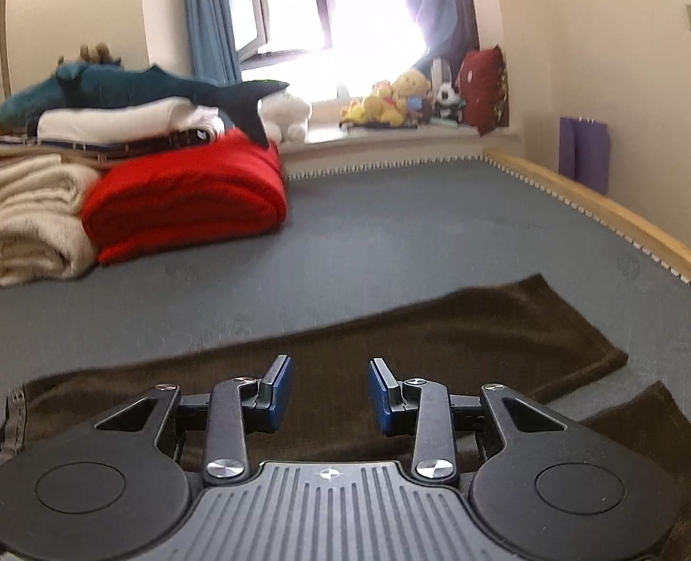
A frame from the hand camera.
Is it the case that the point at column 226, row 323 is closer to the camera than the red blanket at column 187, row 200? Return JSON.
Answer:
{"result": true}
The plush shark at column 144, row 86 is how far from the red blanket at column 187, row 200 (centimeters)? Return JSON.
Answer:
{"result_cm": 45.1}
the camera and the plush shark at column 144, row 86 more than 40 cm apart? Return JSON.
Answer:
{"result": true}
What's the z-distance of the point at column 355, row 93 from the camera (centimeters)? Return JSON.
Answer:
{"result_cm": 165.4}
